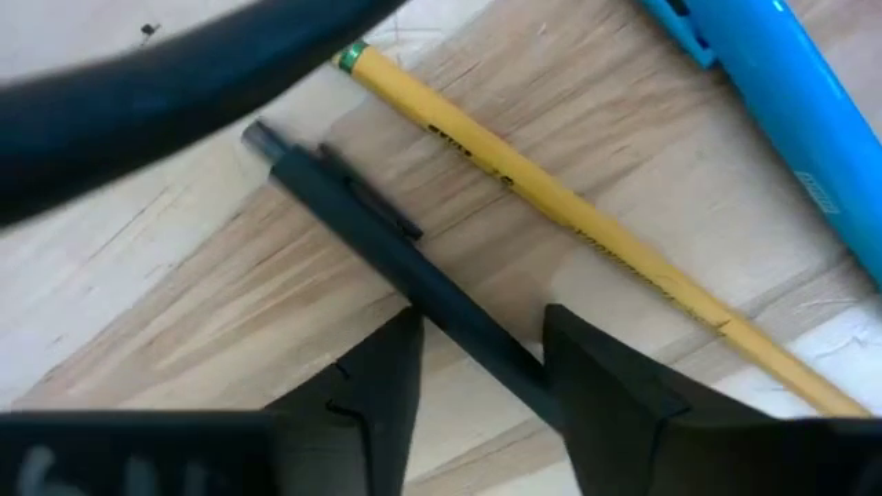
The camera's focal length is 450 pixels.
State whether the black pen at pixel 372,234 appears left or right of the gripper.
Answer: Left
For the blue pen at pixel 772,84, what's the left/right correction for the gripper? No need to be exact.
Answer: 5 centimeters right
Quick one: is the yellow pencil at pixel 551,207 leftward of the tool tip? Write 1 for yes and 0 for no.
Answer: 0
